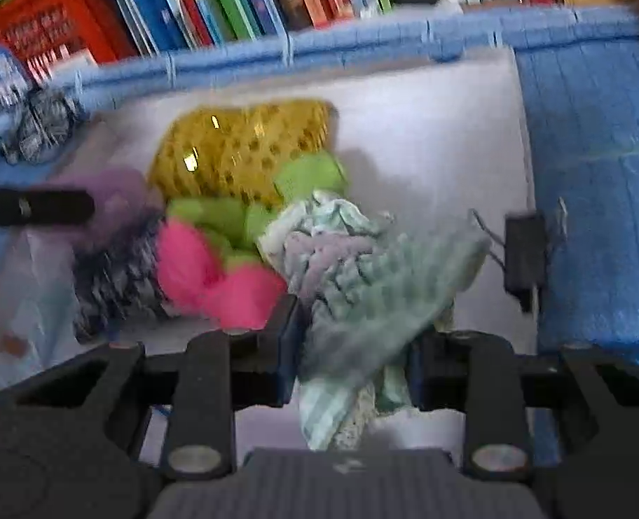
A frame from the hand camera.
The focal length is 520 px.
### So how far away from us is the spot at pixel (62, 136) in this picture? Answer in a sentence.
The spot at pixel (62, 136) has a depth from the camera of 425 millimetres.

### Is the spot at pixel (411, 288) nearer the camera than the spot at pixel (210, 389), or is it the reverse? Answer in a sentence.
In this photo, of the spot at pixel (411, 288) and the spot at pixel (210, 389), the one closer to the camera is the spot at pixel (210, 389).

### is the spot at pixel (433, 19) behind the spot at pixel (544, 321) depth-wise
yep

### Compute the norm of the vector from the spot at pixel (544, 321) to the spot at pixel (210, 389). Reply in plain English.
Straight-line distance, the spot at pixel (544, 321) to the spot at pixel (210, 389): 153 millimetres.

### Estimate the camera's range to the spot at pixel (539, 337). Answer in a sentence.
The distance between the camera and the spot at pixel (539, 337) comes out to 186 millimetres.

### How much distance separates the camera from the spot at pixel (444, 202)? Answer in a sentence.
The camera is separated from the spot at pixel (444, 202) by 236 millimetres.

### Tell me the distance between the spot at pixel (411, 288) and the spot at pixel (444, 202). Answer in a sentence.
The segment joining the spot at pixel (411, 288) and the spot at pixel (444, 202) has a length of 113 millimetres.

